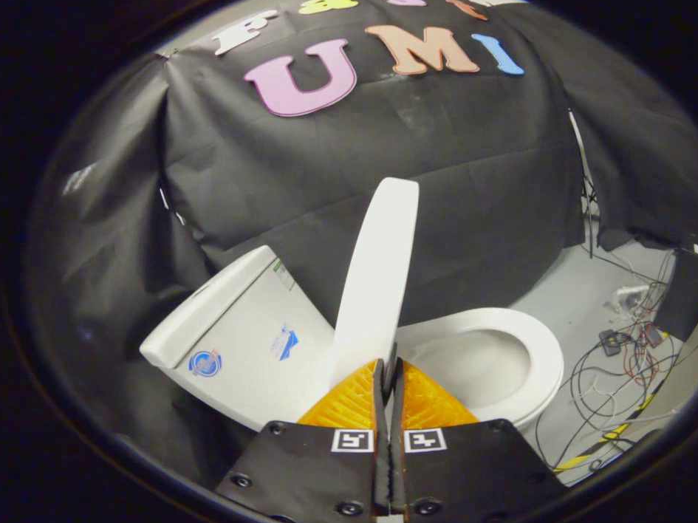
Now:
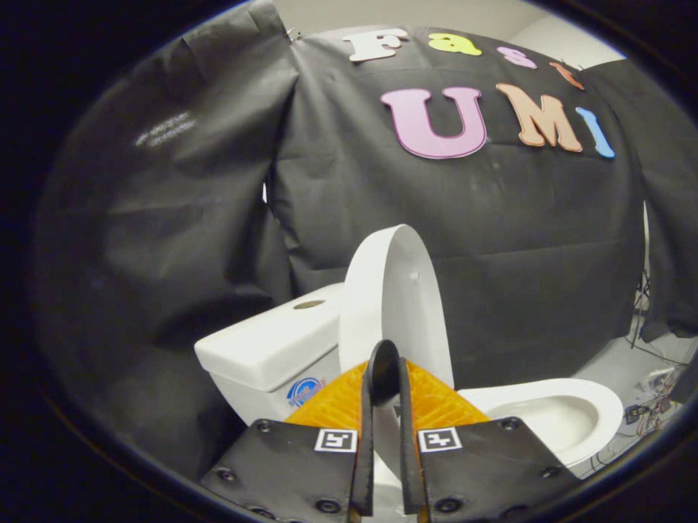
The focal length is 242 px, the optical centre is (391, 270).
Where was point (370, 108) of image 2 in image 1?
[237, 90]
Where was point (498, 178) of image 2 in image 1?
[378, 113]
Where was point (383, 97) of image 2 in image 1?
[247, 75]
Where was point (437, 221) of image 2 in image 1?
[321, 171]
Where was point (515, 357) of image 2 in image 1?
[449, 283]
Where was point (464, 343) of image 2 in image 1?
hidden
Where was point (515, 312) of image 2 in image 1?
[432, 240]
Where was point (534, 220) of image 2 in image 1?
[427, 145]
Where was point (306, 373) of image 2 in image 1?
[196, 348]
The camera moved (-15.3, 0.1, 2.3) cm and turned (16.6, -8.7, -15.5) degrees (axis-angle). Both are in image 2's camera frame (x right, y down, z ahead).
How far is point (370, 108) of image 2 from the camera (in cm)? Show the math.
Match in image 1: (237, 90)
Lens distortion: too large to triangulate
Depth ≈ 57.3 cm
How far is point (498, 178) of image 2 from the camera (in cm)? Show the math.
Match in image 1: (378, 113)
Lens distortion: too large to triangulate
Depth ≈ 60.6 cm
